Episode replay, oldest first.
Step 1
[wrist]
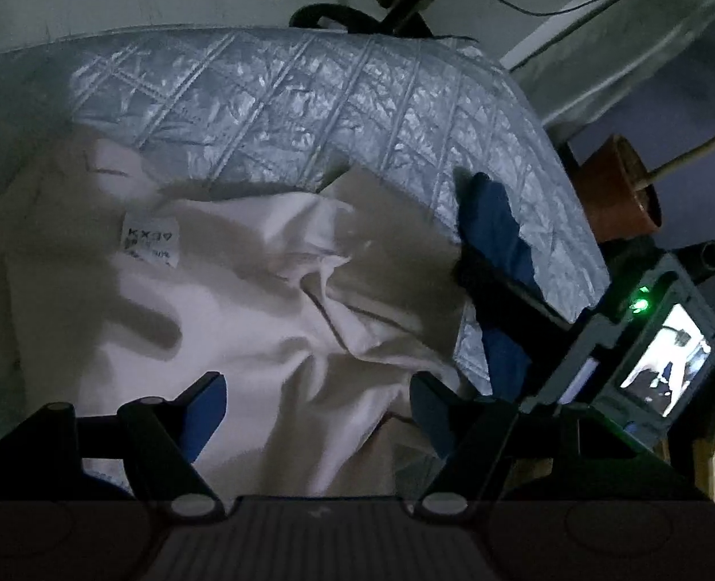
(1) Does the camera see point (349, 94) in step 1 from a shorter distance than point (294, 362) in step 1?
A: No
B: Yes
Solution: A: No
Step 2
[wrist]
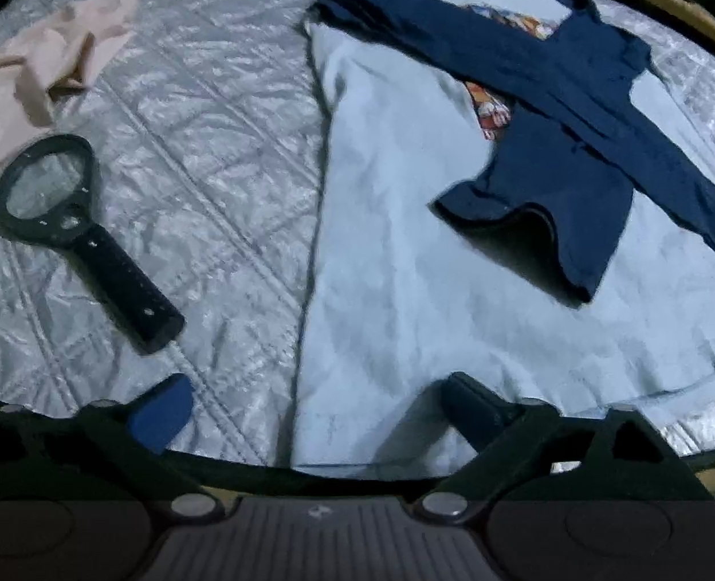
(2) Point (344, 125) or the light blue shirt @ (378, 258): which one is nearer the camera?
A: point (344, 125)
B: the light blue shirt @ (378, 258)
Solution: B: the light blue shirt @ (378, 258)
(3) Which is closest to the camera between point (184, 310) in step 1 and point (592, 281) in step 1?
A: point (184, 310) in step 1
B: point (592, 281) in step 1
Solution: A: point (184, 310) in step 1
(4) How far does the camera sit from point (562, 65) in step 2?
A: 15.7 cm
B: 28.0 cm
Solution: B: 28.0 cm
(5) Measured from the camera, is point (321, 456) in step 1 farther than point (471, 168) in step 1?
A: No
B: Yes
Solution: A: No
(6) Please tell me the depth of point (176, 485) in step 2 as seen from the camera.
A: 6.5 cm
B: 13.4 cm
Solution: A: 6.5 cm
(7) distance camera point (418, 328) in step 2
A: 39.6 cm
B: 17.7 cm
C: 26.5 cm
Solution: B: 17.7 cm
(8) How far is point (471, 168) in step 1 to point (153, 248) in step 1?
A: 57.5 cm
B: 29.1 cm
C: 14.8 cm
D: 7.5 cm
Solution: B: 29.1 cm
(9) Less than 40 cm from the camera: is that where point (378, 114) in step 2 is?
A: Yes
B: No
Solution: A: Yes
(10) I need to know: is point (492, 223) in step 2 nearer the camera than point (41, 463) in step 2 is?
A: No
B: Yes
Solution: A: No
